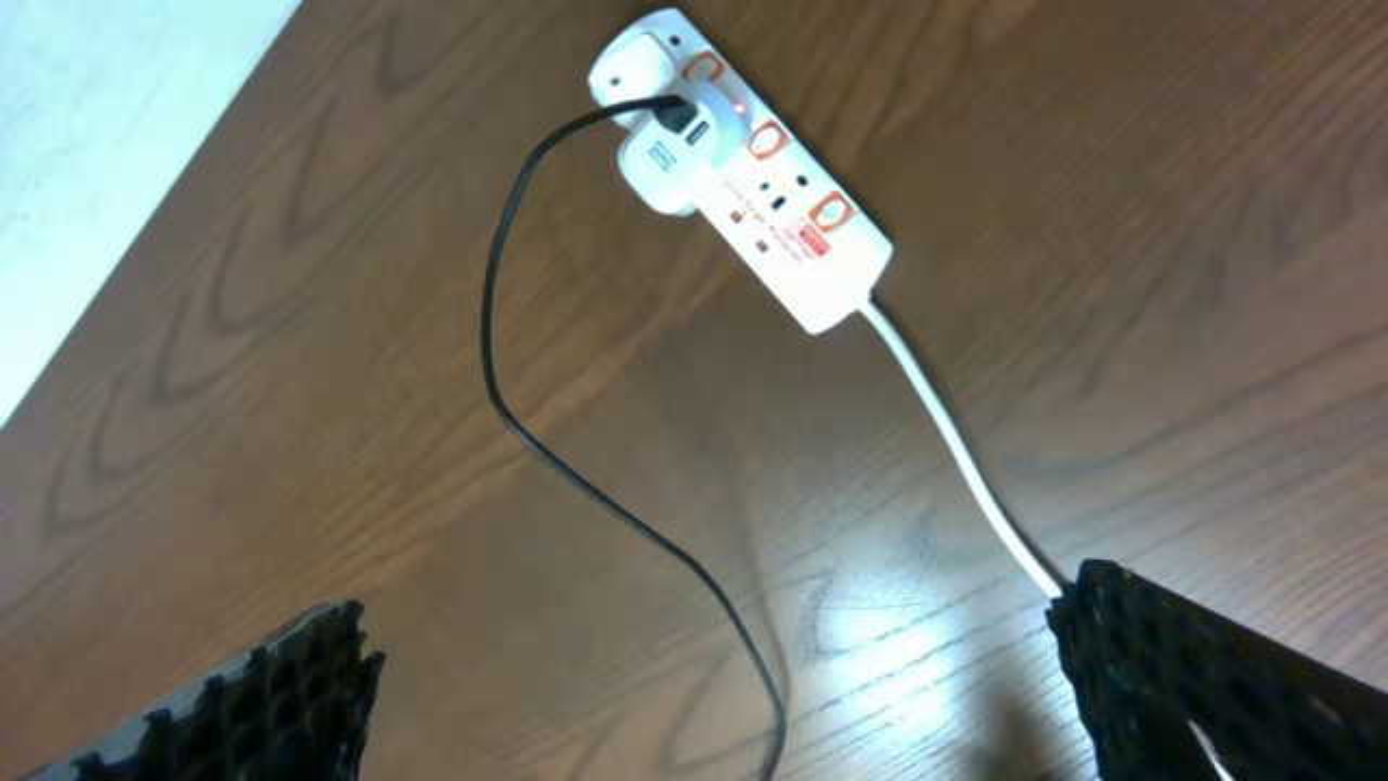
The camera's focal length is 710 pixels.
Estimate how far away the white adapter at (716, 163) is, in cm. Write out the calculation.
True span: about 20.5 cm
Edge pixels: (608, 48), (854, 311)
Span in the image = sqrt((854 - 608)^2 + (311 - 48)^2) = 360 px
Depth = focal length * true span / span in the image = 710 * 20.5 / 360 = 40.4 cm
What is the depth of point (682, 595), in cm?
46.6
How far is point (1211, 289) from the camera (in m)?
0.36
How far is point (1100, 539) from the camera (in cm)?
38.8
